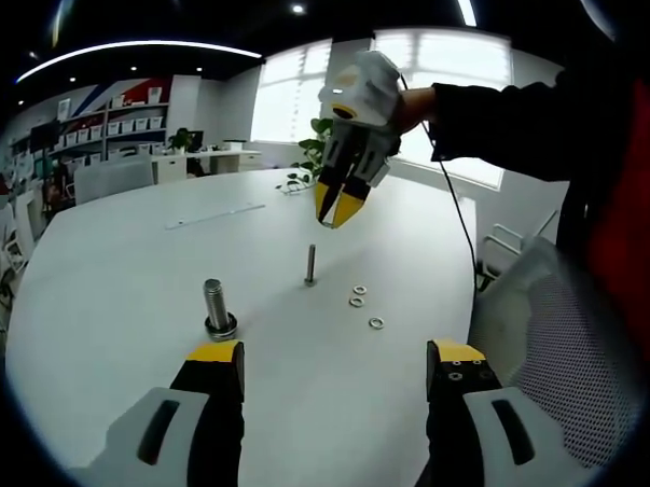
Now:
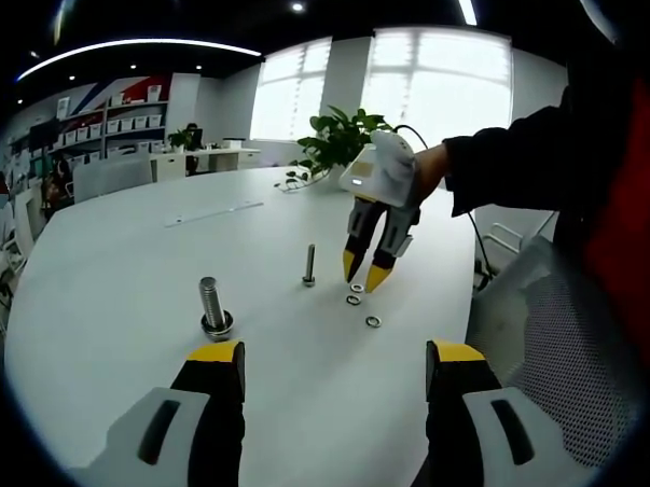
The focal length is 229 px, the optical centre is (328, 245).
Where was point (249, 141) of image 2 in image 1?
[250, 143]
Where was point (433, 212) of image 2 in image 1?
[431, 210]
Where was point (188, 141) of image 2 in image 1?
[188, 143]
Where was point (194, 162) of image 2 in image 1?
[195, 164]
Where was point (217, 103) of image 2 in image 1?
[217, 106]
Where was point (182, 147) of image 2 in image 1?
[183, 149]
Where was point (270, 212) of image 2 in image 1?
[271, 214]
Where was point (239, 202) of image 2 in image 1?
[241, 204]
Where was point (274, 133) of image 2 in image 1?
[275, 135]
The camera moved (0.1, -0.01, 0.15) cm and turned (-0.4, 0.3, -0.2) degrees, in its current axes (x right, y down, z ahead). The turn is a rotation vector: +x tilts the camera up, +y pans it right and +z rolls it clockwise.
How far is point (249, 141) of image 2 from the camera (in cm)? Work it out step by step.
Match in image 1: (250, 143)
Lens distortion: too large to triangulate
Depth ≈ 385.0 cm
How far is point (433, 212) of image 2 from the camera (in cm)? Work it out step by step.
Match in image 1: (431, 210)
Lens distortion: too large to triangulate
Depth ≈ 87.2 cm
